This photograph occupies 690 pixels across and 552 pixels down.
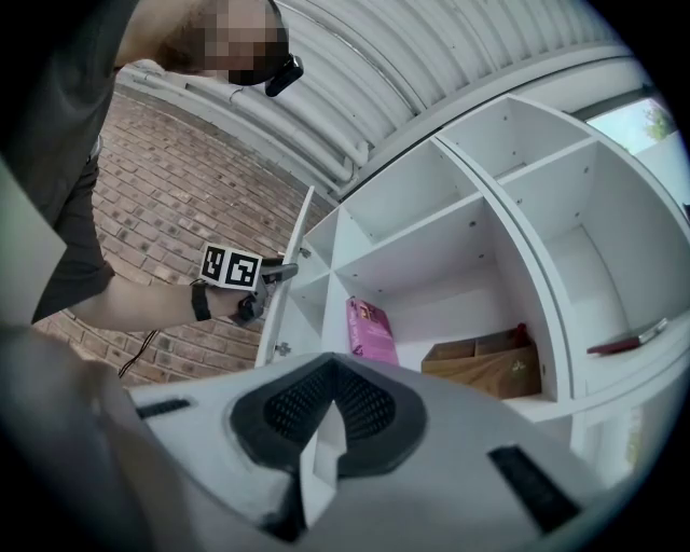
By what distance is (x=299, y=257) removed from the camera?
0.743 metres

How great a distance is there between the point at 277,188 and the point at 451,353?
120.0cm

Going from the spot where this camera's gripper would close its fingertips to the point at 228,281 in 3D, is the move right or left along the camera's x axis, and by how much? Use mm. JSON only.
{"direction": "left", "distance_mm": 165}

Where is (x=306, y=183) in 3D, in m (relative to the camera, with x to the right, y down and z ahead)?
(-0.255, -0.734, 1.194)

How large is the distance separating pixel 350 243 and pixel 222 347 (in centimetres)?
61.5

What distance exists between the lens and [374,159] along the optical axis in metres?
1.116

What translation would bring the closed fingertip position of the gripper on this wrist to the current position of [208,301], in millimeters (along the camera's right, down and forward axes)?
(-219, -8, 131)

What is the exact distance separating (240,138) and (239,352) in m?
1.362

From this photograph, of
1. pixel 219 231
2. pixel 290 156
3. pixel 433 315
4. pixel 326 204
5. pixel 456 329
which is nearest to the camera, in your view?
pixel 456 329

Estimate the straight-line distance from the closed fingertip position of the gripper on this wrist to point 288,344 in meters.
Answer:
0.534

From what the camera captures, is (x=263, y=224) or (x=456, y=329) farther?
(x=263, y=224)

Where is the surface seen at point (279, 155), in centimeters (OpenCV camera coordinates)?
(-44.7, -91.0, 103.7)

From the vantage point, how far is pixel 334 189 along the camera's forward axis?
116.3 cm

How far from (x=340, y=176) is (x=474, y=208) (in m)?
1.038

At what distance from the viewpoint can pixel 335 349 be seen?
37.0cm

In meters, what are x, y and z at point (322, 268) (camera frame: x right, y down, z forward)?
(-0.080, -0.032, 0.821)

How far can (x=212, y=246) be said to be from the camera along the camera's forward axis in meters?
0.226

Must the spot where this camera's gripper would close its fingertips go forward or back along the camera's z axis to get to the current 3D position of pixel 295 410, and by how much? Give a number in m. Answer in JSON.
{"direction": "back", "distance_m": 0.038}

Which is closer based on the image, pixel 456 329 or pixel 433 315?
pixel 456 329

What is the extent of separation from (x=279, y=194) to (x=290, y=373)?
1.115 meters

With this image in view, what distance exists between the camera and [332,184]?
3.727 feet

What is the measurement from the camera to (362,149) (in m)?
1.069

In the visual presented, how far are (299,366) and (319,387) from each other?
20 mm

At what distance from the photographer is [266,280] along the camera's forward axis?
306 millimetres

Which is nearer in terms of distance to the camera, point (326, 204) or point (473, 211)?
point (473, 211)

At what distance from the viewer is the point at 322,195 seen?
1.289 metres

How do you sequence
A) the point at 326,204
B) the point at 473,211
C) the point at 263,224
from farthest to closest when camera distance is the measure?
the point at 326,204, the point at 263,224, the point at 473,211
